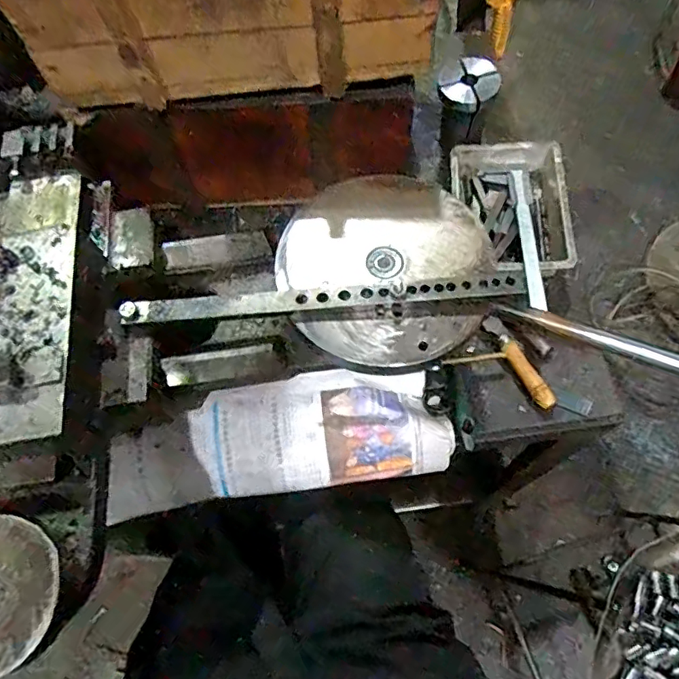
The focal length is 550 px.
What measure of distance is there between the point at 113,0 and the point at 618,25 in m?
1.761

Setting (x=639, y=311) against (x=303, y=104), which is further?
(x=639, y=311)

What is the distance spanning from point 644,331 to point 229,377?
4.049 ft

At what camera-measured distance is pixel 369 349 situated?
45.5cm

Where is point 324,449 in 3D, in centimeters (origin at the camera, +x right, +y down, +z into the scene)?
(-1.4, 10.9, 53.8)

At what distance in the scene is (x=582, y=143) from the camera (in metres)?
1.847

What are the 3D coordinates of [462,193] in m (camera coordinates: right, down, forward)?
(0.148, -0.175, 0.657)

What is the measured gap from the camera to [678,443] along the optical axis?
1251mm

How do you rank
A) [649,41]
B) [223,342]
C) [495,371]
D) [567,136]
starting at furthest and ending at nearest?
[567,136] > [649,41] > [495,371] > [223,342]

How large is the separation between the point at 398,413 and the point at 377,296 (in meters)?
0.137

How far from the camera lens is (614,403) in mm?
1313

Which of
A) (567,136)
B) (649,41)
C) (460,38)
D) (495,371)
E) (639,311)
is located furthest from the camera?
(567,136)

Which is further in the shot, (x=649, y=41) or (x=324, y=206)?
(x=649, y=41)

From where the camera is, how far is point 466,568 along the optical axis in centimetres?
115.5

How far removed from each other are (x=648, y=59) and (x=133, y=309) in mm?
1864

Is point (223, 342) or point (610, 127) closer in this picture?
point (223, 342)

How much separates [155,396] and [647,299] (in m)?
1.285

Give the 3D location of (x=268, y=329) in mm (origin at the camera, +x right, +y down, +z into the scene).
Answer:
(-65, -9, 500)

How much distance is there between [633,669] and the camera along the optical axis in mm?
498

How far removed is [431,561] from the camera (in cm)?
116.4

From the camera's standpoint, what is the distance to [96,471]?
415mm

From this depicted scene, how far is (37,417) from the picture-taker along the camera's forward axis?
375mm

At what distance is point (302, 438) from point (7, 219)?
0.341 m
